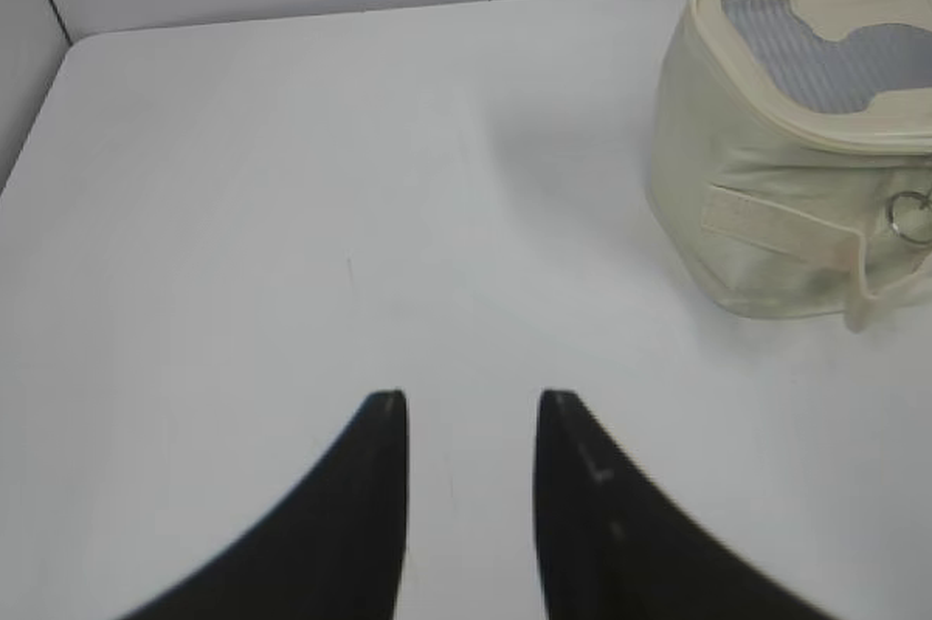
Prompt: Is the bag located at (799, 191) on the left or right of the gripper as seen in the photo?
(A) left
(B) right
Response: B

